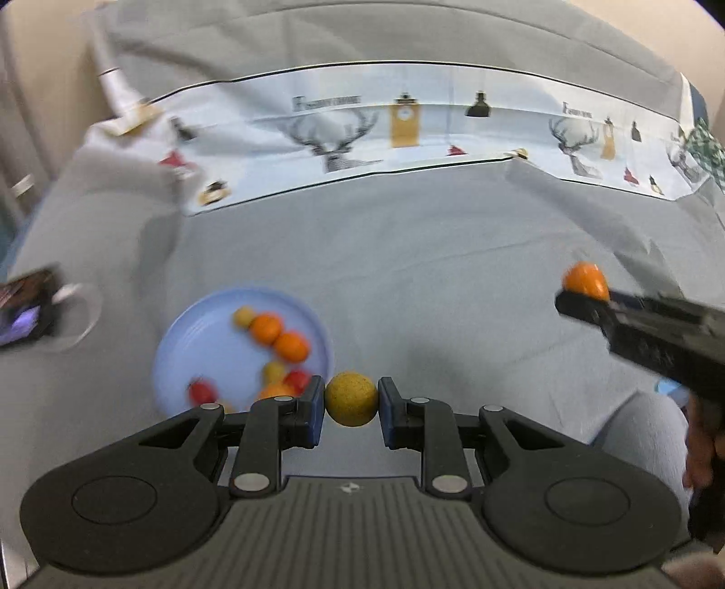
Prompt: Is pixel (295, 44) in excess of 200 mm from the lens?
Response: Yes.

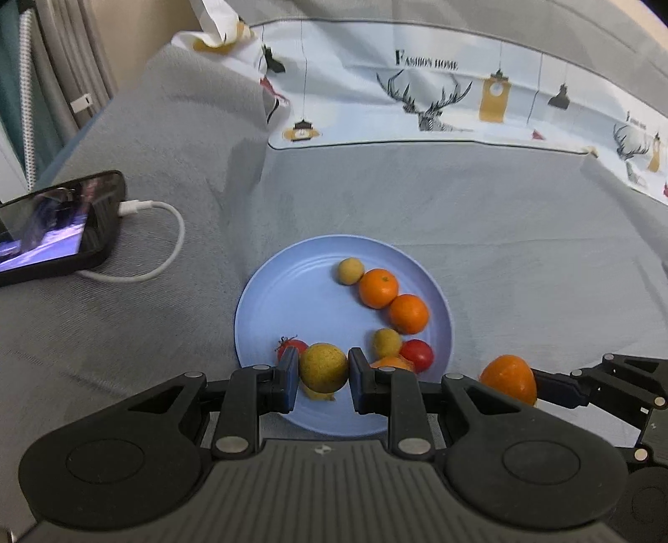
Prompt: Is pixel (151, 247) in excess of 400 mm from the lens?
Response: No.

